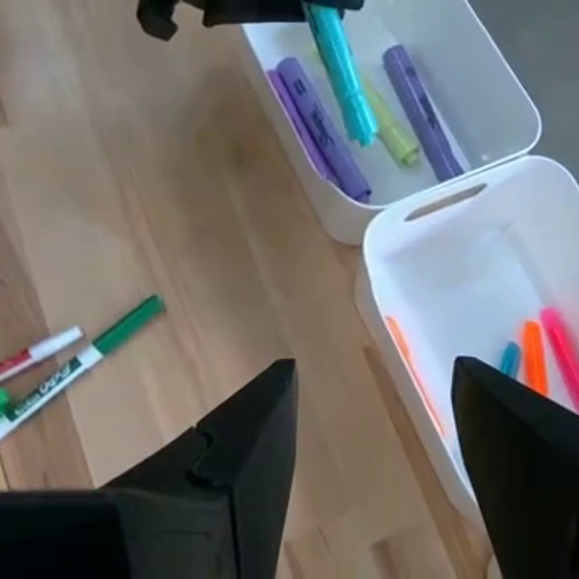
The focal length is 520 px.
(1) hand right of the red marker at <44, 348>?
A) Yes
B) No
Solution: A
(2) Should the green marker at <119, 332> go left or right if it is to be horizontally centred in this photo?
A) right
B) left
Solution: A
(3) Please say whether the orange marker at <534, 364> appears left or right of the red marker at <44, 348> in the photo.
A) left
B) right
Solution: B
